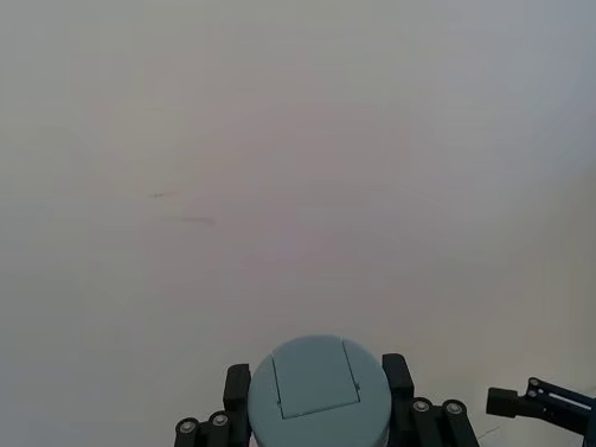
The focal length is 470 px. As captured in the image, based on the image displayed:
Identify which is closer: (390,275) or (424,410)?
(424,410)

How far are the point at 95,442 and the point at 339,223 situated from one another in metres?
0.304

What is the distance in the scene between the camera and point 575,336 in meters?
0.769

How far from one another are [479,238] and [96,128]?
1.555 ft

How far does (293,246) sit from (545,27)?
442 mm

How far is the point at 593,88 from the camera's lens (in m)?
0.670

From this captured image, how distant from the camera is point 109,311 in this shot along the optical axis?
1.279 ft

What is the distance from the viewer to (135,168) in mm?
383

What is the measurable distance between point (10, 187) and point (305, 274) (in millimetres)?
273

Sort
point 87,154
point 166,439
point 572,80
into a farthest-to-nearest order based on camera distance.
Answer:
point 572,80 → point 166,439 → point 87,154

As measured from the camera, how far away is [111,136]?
370 mm

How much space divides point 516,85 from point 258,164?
369 millimetres

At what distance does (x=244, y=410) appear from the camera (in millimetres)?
165

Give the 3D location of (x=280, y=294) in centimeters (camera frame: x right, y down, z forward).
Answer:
(-1.8, 7.2, 47.2)

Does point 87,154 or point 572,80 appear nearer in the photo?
point 87,154

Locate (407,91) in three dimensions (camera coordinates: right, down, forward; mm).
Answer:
(119, -143, 507)

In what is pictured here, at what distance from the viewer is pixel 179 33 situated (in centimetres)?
38.1

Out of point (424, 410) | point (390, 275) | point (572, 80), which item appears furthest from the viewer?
point (572, 80)

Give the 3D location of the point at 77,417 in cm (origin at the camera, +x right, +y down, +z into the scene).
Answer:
(-18.5, 16.3, 38.9)

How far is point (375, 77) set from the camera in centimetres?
48.3

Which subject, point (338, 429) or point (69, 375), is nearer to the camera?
point (338, 429)

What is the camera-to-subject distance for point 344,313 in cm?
51.9

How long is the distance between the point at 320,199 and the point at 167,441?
0.274 metres
